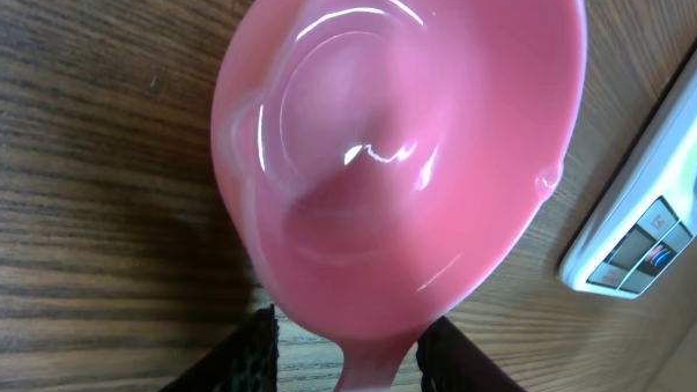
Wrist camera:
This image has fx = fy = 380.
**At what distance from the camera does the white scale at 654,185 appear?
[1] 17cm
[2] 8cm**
[1] 17cm

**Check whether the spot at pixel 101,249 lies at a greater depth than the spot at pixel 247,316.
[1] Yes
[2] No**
[2] No

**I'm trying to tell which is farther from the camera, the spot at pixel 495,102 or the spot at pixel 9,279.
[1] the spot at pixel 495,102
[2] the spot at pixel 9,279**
[1] the spot at pixel 495,102

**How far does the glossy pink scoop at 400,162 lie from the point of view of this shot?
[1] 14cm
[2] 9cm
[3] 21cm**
[2] 9cm

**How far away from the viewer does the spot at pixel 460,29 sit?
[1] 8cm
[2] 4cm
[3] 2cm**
[1] 8cm

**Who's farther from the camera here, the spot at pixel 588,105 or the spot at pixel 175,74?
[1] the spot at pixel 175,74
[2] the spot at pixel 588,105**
[2] the spot at pixel 588,105

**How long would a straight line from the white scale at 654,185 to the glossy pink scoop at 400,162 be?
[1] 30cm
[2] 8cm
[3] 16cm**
[3] 16cm

